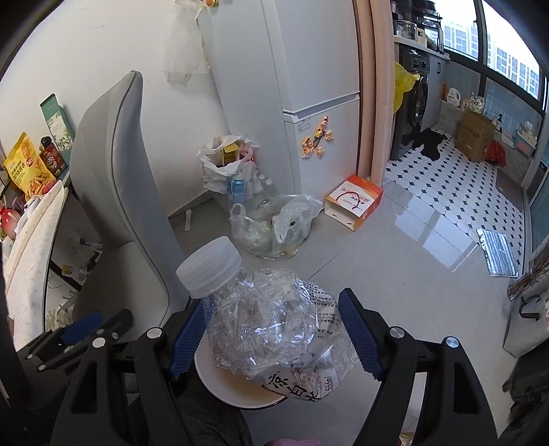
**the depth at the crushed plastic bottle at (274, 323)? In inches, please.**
4.0 inches

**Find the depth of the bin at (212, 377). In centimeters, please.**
37.9 centimeters

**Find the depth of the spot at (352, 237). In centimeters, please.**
98.3 centimeters

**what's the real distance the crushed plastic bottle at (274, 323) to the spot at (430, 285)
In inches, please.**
38.5 inches

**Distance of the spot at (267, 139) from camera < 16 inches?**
No

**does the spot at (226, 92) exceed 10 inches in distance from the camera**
Yes

